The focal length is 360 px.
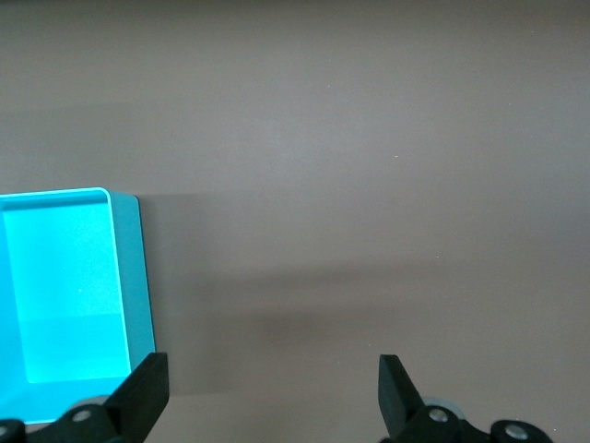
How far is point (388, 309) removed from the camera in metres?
0.578

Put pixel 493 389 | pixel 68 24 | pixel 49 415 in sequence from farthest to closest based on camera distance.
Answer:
pixel 493 389, pixel 68 24, pixel 49 415

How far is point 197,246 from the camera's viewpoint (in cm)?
57.3

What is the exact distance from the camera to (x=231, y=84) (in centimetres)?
54.8

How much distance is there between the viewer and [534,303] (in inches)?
22.53

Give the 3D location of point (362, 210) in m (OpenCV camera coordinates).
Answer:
(0.102, -0.023, 0.563)

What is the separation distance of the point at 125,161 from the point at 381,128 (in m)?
0.404

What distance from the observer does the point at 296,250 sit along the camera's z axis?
0.571 m

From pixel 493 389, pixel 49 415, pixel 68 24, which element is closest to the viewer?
pixel 49 415

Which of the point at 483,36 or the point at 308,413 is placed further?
the point at 308,413

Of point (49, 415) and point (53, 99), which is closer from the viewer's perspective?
point (49, 415)

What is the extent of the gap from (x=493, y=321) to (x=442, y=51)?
433mm

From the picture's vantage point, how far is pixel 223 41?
1.779 feet

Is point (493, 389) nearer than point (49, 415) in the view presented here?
No

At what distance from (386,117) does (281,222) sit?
23.0 centimetres

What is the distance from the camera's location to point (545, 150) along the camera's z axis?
21.62 inches

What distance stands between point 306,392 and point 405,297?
228 mm

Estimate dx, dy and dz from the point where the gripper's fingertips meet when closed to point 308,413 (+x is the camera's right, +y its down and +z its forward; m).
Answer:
(0.028, 0.252, 0.433)

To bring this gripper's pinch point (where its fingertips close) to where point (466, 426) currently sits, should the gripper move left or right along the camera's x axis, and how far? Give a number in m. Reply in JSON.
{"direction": "right", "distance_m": 0.059}

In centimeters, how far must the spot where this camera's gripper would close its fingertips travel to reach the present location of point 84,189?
38.6

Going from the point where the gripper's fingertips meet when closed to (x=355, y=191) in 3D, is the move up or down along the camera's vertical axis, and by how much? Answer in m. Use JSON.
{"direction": "up", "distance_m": 0.115}

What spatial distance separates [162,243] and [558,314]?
2.131 ft

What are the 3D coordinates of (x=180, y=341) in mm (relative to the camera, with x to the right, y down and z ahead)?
(-195, 191, 589)

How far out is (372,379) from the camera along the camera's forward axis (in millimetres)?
589

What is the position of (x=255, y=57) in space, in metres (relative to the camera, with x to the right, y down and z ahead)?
(-0.064, -0.256, 0.544)

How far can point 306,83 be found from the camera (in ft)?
1.791

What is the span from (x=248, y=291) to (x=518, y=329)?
44.4cm
